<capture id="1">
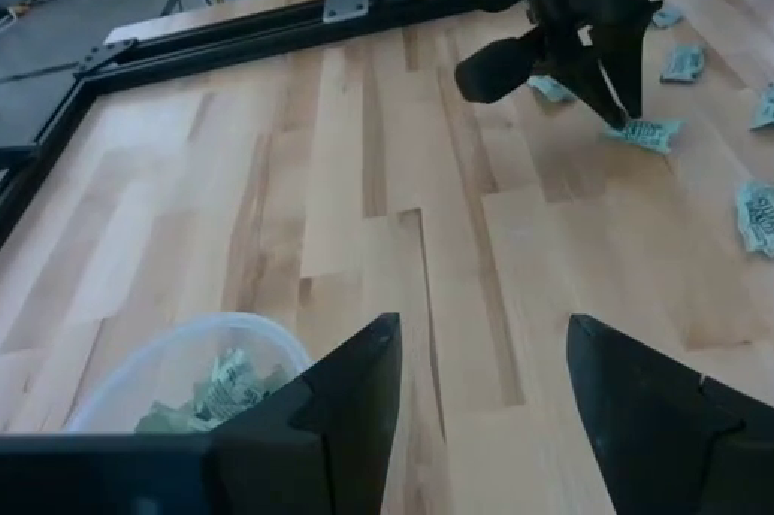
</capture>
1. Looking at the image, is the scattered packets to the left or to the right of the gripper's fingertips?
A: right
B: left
A
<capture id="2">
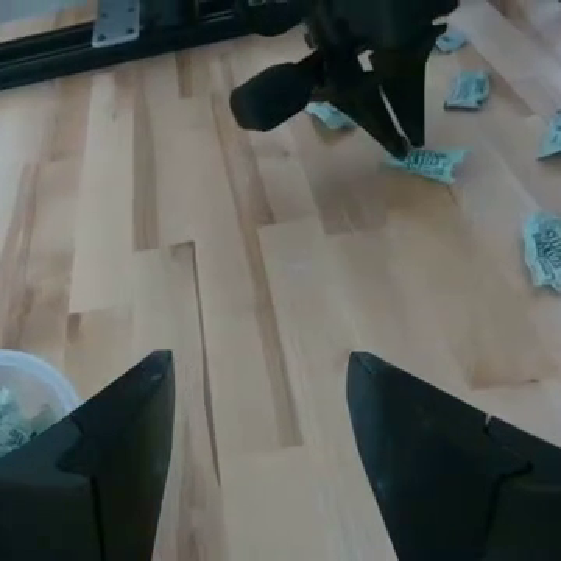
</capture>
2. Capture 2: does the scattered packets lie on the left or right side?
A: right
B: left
A
